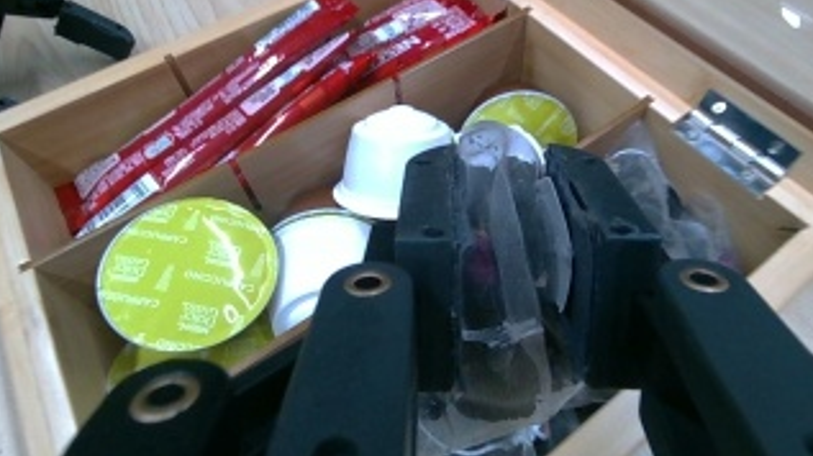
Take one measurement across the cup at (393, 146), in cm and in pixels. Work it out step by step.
True size ≈ 4.5 cm
Endpoints: (346, 209), (420, 111)
Size in the image = √((420 - 346)² + (209 - 111)²) = 123 px
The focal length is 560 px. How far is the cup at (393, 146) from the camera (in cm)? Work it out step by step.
Depth = focal length · true size / size in the image = 560 · 4.5 / 123 = 20.5 cm
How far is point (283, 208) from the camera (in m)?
0.225
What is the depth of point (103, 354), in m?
0.185
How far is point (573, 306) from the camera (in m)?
0.083
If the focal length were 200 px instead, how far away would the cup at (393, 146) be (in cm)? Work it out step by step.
Depth = focal length · true size / size in the image = 200 · 4.5 / 123 = 7.3 cm
